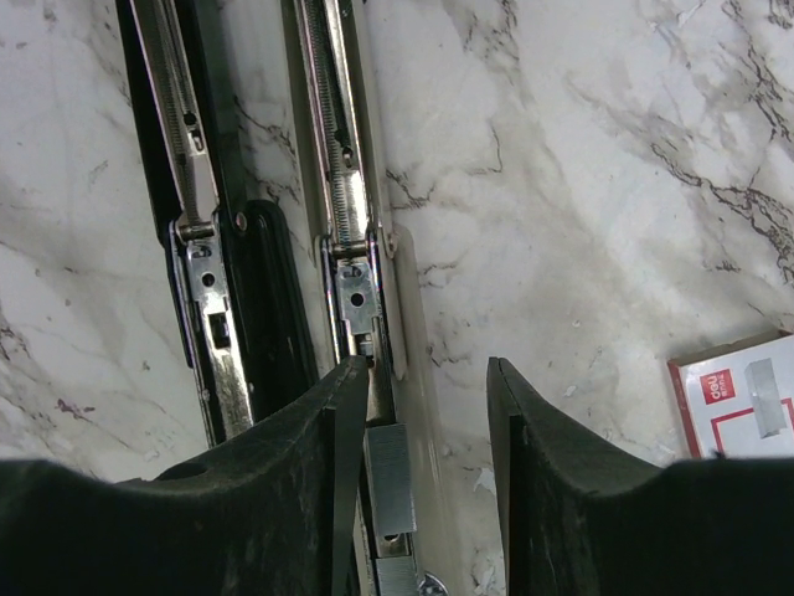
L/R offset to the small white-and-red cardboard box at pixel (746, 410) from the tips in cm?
right: 10.3 centimetres
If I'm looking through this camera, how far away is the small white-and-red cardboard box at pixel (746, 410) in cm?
17.5 centimetres
